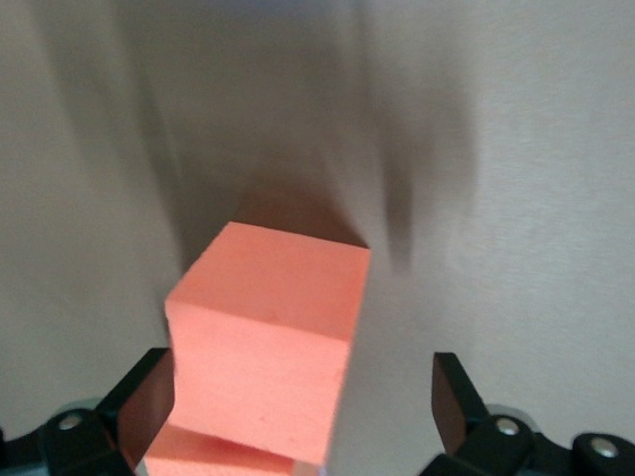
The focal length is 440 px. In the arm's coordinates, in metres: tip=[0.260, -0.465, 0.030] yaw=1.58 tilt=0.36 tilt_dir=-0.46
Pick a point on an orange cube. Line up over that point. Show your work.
Orange cube: at (266, 345)
Where the gripper would land: (304, 374)
Error right in the picture ≈ -0.007 m
Error up in the picture ≈ 0.028 m
Picture right, in the arm's axes = (cos(yaw), sin(yaw)) = (cos(1.58), sin(1.58)) = (-0.009, 1.000)
Picture up, in the arm's axes = (-sin(yaw), cos(yaw)) = (-1.000, -0.009)
Move = error right × picture right + error up × picture up = -0.007 × (-0.009, 1.000) + 0.028 × (-1.000, -0.009) = (-0.028, -0.007) m
New position = tip + move = (0.260, -0.465) + (-0.028, -0.007) = (0.232, -0.472) m
Distance to move = √((-0.028)² + (-0.007)²) = 0.029 m
Lined up to begin with (within 0.02 m)? 0.029 ≥ 0.02, so no
